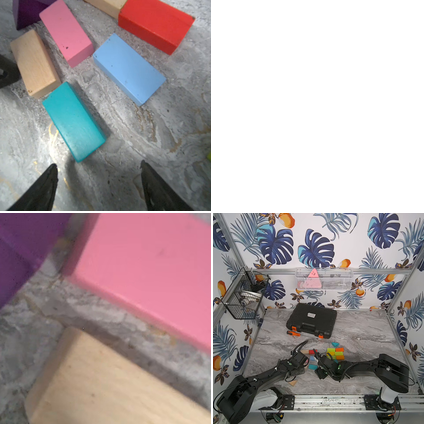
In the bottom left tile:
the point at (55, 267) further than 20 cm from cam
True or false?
False.

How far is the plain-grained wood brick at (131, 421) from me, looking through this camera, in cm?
Around 9 cm.

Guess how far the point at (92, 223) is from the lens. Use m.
About 0.08 m from the camera.

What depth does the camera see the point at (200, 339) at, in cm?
The point at (200, 339) sits about 10 cm away.

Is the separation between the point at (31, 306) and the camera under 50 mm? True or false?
False.

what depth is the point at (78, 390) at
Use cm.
Approximately 9 cm.

